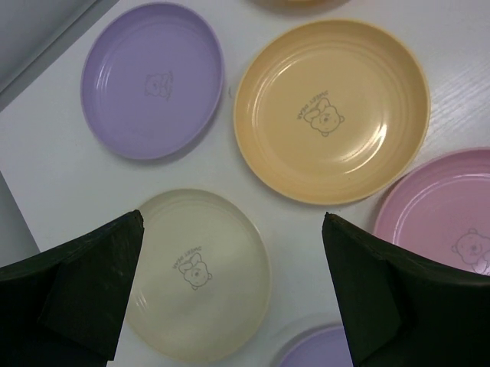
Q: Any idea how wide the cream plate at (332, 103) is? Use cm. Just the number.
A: 19.9
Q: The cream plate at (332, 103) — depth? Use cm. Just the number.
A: 33.3
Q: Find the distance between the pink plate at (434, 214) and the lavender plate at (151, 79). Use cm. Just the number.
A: 36.7
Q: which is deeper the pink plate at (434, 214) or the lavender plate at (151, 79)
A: lavender plate
